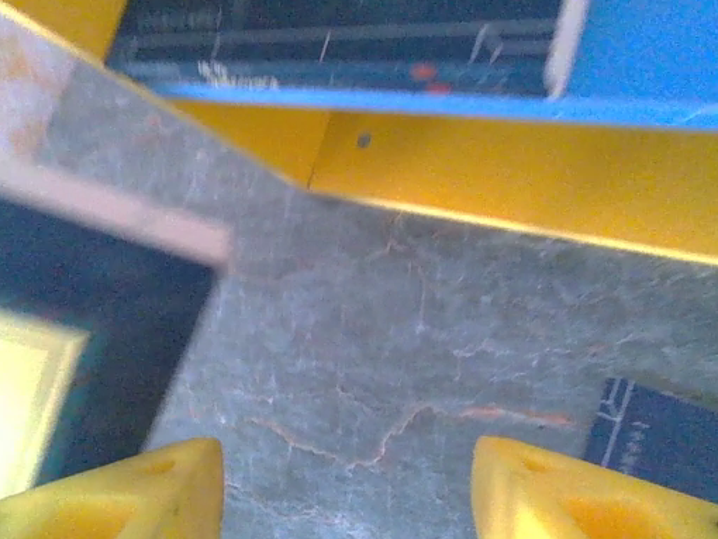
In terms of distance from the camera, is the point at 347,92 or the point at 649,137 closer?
the point at 347,92

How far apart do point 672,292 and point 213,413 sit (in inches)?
10.89

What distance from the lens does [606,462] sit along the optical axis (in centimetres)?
24.0

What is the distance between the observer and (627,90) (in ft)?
0.44

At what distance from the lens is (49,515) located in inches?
2.65

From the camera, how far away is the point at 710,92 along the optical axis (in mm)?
126

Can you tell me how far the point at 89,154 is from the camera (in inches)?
20.08

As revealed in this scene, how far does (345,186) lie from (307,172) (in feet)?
0.09

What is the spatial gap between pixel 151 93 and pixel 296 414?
0.20 m

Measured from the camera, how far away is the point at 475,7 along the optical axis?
140 mm

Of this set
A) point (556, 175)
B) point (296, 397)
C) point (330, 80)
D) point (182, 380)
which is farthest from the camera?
point (182, 380)

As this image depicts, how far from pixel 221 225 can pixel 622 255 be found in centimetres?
26.5

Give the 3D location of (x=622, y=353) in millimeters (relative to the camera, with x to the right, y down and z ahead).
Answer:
(120, 38, 253)

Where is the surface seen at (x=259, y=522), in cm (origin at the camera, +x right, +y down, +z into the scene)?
(-5.9, 15.0, 32.7)

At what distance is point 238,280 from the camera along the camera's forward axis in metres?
0.38

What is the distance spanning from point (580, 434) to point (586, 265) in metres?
0.08

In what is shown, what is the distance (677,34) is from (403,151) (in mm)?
199

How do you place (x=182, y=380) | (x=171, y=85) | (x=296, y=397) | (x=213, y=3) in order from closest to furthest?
(x=213, y=3) → (x=171, y=85) → (x=296, y=397) → (x=182, y=380)

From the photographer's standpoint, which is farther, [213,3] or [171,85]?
[171,85]

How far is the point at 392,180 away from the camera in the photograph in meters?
0.33

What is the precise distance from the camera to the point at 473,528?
0.878 feet

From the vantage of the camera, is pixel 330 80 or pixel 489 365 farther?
pixel 489 365

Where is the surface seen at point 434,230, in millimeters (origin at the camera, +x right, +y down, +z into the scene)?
(43, -23, 314)
